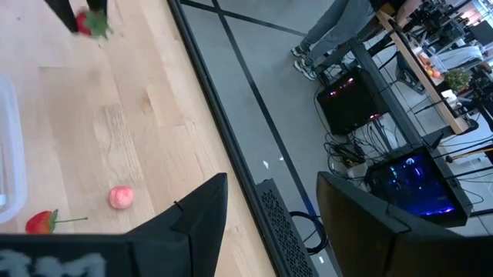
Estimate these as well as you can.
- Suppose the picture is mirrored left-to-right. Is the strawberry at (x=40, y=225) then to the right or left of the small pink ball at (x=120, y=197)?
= right
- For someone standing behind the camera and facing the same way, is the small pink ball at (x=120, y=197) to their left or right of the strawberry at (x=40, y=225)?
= right
